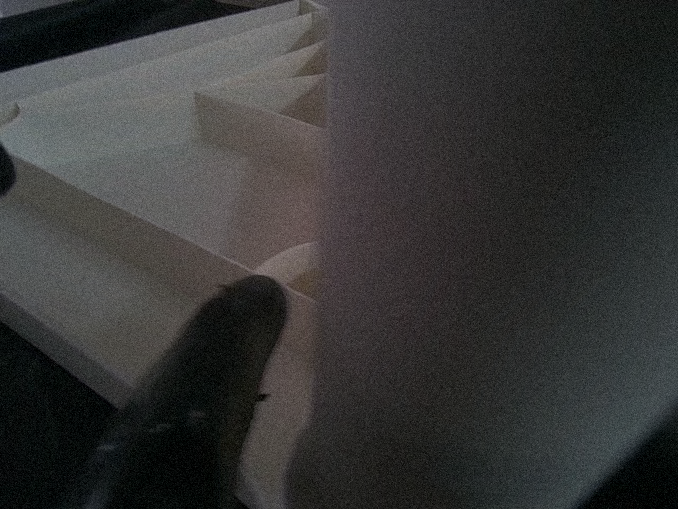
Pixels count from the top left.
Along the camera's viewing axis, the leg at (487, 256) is 0.079 m out.
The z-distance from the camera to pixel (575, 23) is 0.066 m.
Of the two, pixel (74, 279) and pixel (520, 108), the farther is pixel (74, 279).
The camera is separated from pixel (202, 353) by 0.067 m.
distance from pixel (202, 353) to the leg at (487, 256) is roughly 0.052 m
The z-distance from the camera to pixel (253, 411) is 0.072 m.
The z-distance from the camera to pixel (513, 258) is 0.078 m.
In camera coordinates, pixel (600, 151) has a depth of 0.069 m.
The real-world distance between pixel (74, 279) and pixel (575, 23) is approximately 0.159 m.
